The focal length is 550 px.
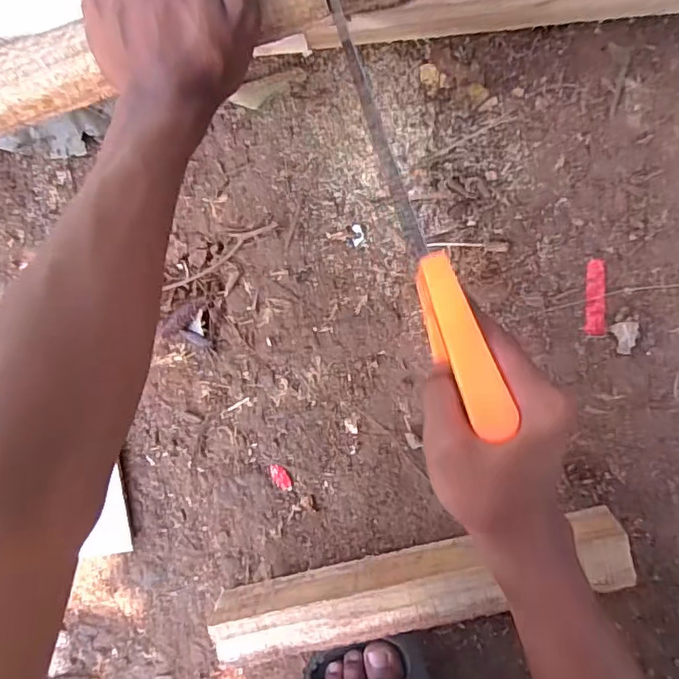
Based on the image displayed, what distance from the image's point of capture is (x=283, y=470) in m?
0.473

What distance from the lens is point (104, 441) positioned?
0.880ft

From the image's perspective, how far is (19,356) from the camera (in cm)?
24.2

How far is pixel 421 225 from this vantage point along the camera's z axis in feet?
1.452

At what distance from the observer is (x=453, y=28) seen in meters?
0.384

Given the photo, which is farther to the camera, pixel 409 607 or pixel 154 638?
pixel 154 638

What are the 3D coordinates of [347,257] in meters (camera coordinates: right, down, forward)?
(0.007, -0.068, 0.454)

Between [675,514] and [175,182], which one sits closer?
[175,182]

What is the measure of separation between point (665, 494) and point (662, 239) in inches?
7.95

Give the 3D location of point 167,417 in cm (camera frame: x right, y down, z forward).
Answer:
(-14.9, 6.8, 47.9)

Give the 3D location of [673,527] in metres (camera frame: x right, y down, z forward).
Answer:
(0.269, 0.152, 0.441)

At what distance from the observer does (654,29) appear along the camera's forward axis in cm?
40.6

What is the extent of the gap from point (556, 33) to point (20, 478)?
451 mm

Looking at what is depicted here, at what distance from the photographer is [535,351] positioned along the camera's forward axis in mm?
440

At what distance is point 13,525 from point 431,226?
345 mm

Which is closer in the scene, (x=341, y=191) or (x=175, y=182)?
(x=175, y=182)

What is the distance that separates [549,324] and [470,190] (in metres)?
0.123

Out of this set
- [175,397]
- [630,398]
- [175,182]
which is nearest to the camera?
[175,182]

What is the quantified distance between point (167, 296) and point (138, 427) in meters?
0.116

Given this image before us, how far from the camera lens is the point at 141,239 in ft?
1.010

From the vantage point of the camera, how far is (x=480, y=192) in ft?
1.429

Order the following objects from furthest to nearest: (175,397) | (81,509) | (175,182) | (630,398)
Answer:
(175,397)
(630,398)
(175,182)
(81,509)

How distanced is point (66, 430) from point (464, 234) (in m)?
0.320
